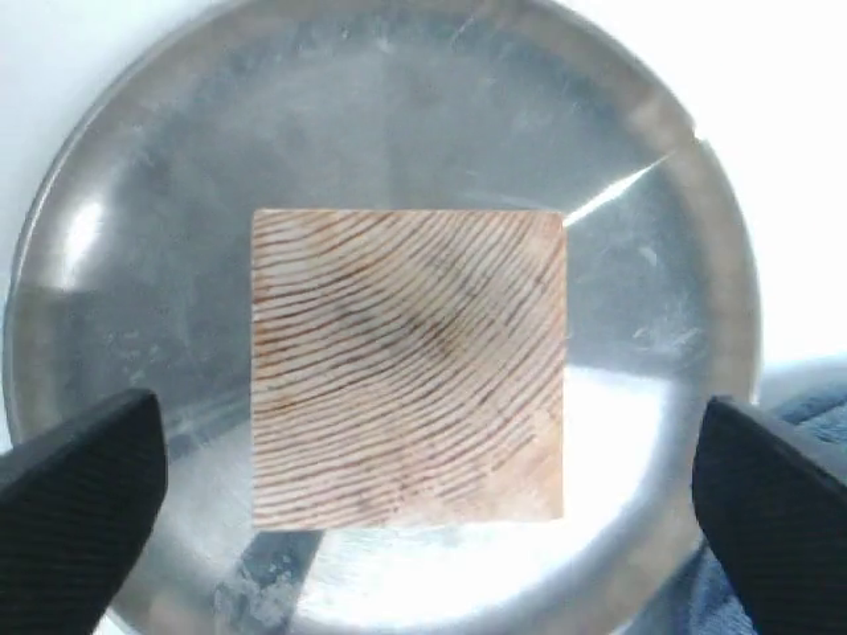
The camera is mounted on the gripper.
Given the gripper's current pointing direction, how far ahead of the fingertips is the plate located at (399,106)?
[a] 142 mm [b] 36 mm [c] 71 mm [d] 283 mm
a
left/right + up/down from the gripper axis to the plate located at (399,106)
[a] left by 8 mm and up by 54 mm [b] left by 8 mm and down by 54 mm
a
